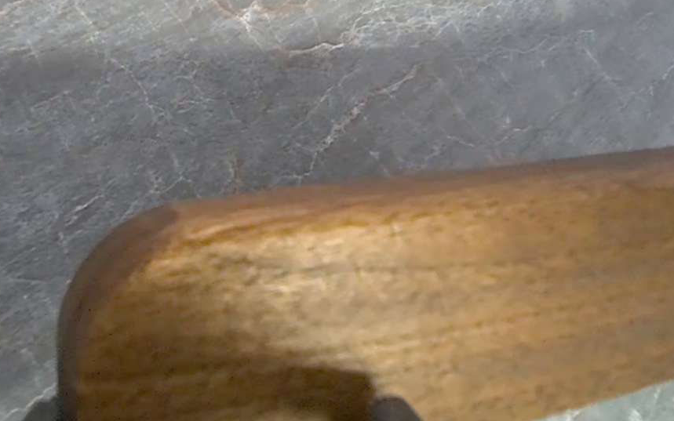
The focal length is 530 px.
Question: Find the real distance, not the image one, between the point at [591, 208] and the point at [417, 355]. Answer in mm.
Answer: 47 mm.

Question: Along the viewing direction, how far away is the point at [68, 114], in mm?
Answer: 156 mm.

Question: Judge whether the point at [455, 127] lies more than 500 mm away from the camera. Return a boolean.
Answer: False

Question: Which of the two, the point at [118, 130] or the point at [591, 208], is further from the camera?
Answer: The point at [118, 130].

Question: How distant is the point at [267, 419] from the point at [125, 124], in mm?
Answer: 108 mm.

